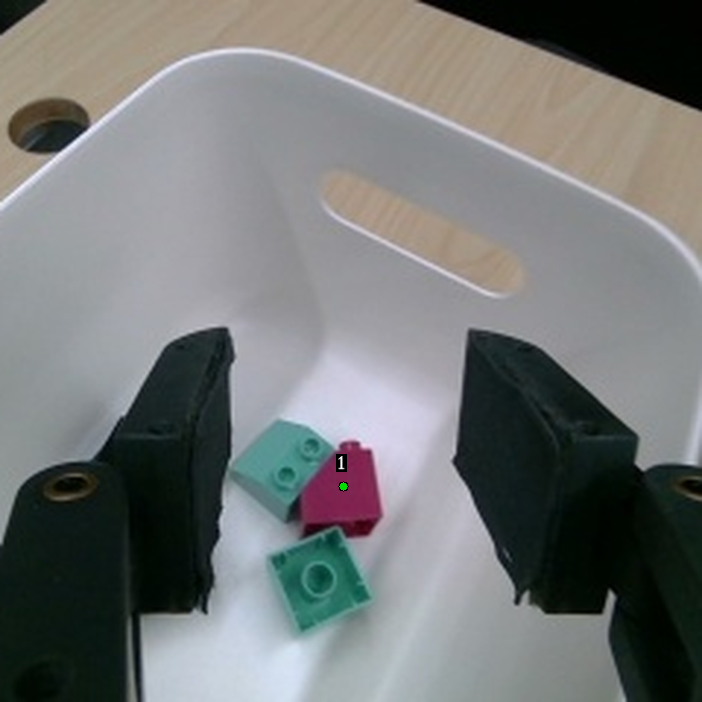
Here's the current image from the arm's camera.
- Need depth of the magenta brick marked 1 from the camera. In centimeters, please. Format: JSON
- {"result_cm": 25.4}
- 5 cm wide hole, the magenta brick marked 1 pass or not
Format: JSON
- {"result": true}
